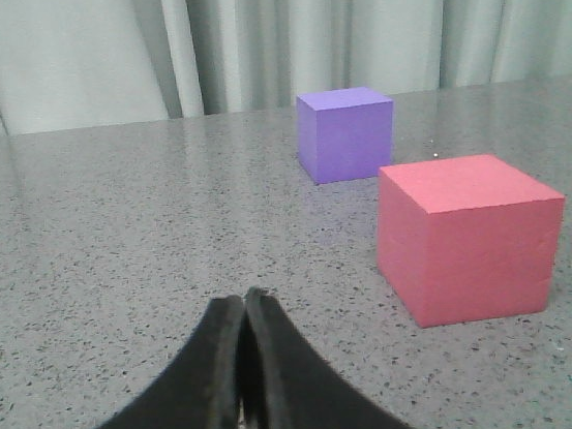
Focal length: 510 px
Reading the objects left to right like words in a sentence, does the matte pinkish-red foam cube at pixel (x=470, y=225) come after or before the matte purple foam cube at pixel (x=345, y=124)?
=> After
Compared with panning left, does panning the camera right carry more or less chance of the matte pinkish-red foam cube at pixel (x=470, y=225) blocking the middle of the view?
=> More
